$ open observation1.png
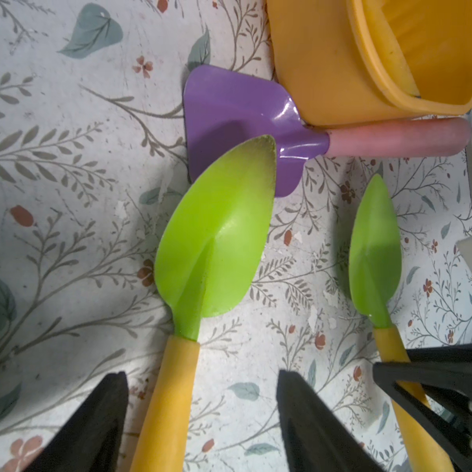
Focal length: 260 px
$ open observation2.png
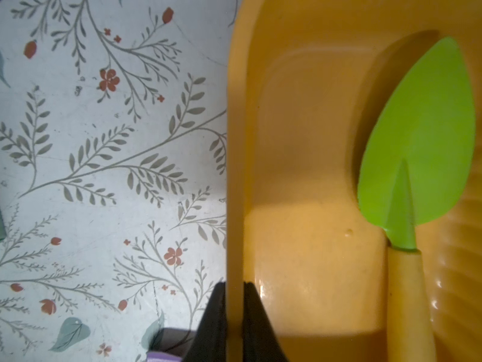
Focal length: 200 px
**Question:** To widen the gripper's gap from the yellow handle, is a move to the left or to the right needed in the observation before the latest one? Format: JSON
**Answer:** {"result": "right"}

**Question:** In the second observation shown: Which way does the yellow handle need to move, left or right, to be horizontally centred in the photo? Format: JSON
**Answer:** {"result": "left"}

